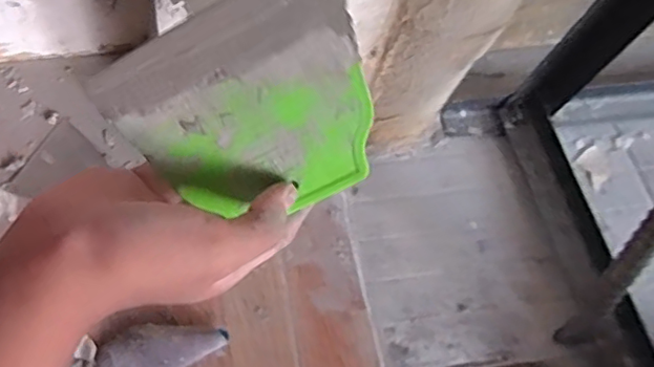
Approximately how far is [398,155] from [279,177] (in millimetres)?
370

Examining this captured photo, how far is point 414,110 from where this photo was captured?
569 millimetres

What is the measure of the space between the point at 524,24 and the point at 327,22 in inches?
18.84

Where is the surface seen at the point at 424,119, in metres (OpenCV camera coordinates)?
(0.090, -0.064, 0.589)

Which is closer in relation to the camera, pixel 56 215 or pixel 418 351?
pixel 56 215

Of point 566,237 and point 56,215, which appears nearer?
point 56,215

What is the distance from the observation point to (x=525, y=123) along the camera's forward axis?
26.56 inches

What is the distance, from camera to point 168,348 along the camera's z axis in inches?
19.88

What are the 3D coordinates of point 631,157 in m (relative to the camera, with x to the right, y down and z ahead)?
(0.314, -0.032, 0.694)

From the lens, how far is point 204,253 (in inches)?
9.58

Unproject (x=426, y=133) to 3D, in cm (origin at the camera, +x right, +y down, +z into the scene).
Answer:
(10.2, -5.6, 65.7)

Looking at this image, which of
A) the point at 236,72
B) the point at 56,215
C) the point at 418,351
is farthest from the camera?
the point at 418,351

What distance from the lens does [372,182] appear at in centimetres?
62.8

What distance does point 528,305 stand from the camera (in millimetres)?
608

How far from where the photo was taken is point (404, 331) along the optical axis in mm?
577

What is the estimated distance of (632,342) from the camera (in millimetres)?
603

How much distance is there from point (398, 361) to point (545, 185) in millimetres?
238

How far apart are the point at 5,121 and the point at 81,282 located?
40.3 cm

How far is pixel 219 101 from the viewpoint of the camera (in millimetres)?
270

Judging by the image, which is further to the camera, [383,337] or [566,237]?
[566,237]

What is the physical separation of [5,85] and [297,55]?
43.9 centimetres

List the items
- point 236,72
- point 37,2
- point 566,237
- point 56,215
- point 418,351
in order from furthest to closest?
1. point 566,237
2. point 418,351
3. point 37,2
4. point 236,72
5. point 56,215

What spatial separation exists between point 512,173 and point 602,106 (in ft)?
0.473
